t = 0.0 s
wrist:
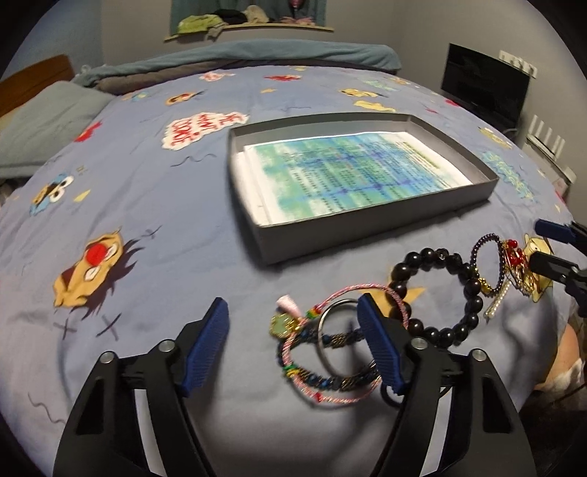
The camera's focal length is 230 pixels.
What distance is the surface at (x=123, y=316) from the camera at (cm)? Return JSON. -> {"answer_cm": 11.4}
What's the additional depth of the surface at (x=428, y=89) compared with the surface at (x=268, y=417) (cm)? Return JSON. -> {"answer_cm": 65.9}
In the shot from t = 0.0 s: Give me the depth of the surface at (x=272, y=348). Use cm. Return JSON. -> {"answer_cm": 11.9}
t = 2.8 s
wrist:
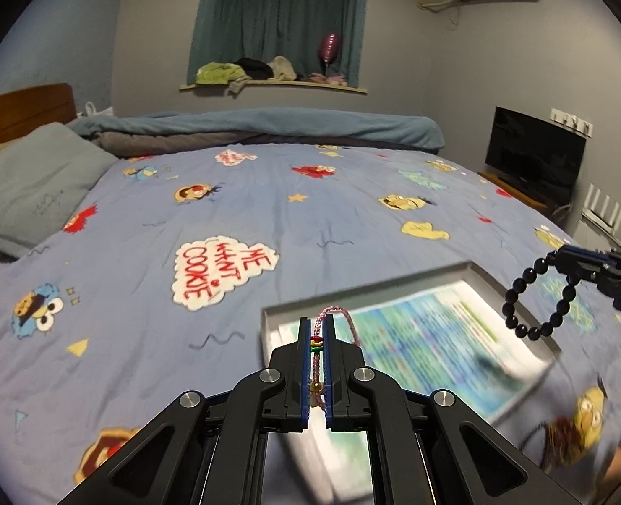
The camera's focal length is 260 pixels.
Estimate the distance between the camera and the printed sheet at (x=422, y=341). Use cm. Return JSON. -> {"answer_cm": 24.9}
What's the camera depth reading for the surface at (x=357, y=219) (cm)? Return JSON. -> {"answer_cm": 48.0}
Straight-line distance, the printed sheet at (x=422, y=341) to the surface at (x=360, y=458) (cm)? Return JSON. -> {"answer_cm": 14.5}
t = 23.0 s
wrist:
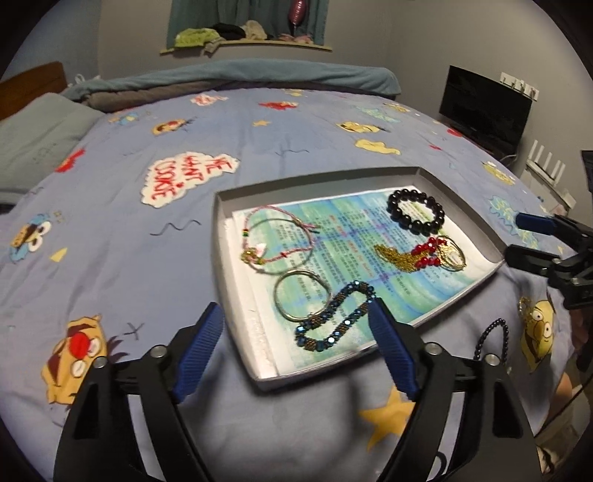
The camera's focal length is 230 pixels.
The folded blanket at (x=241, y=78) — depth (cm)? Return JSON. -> {"answer_cm": 82.4}
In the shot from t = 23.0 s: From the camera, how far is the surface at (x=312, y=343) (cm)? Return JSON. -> {"answer_cm": 14.8}
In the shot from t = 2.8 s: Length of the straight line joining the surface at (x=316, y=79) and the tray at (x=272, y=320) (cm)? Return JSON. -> {"answer_cm": 258.0}
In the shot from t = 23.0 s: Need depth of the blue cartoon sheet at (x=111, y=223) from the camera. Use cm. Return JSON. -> {"answer_cm": 21.7}
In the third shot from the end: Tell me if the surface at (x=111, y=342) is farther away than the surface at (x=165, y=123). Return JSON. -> {"answer": false}
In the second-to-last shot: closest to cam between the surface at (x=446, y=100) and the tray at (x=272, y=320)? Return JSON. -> {"answer": "tray at (x=272, y=320)"}
